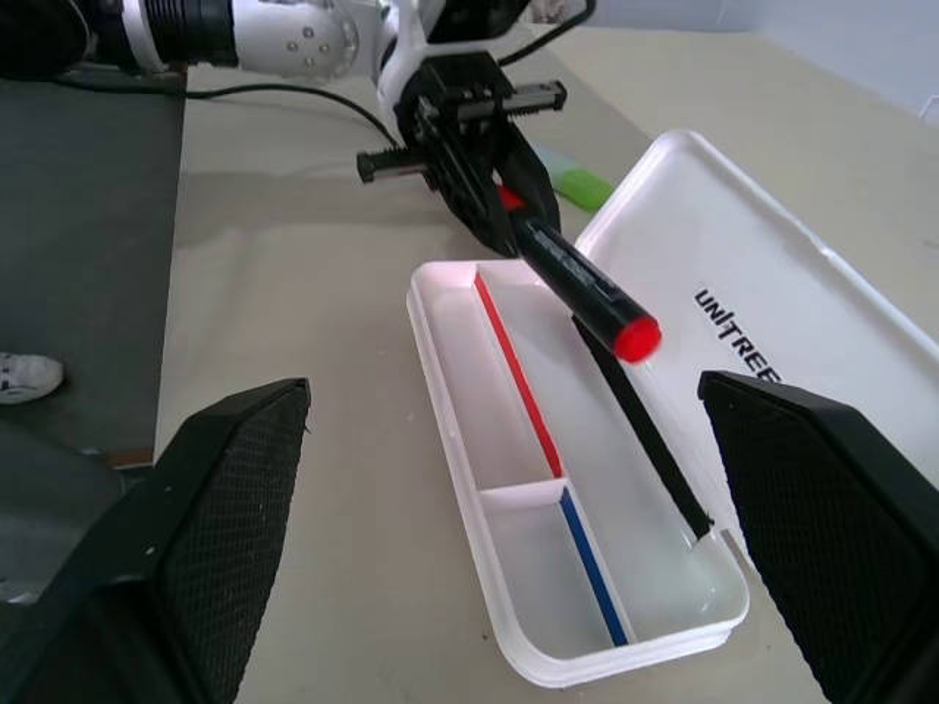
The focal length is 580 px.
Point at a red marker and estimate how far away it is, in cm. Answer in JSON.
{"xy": [621, 323], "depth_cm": 20.8}
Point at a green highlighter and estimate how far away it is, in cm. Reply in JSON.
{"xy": [578, 184], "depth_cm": 41.6}
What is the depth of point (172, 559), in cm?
5.7
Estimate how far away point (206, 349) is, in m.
0.277
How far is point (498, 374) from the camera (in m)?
0.276
